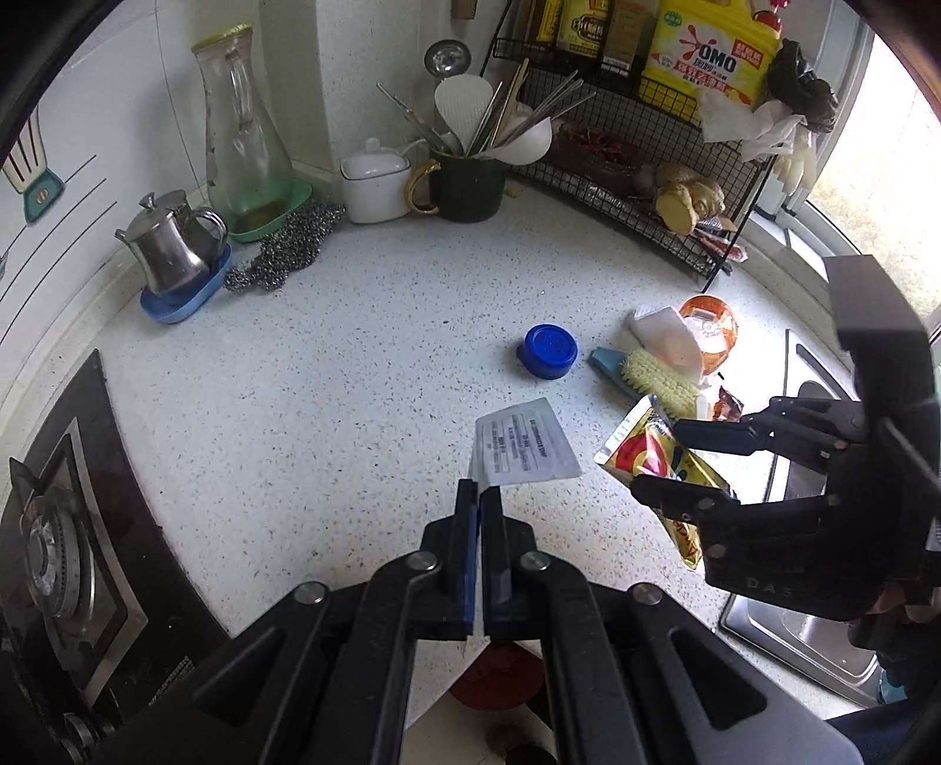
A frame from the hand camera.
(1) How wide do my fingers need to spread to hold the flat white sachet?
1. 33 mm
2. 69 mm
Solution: 1
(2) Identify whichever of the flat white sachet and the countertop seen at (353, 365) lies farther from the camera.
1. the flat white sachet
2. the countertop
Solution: 2
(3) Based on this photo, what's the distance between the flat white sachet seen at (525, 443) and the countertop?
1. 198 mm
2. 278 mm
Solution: 1
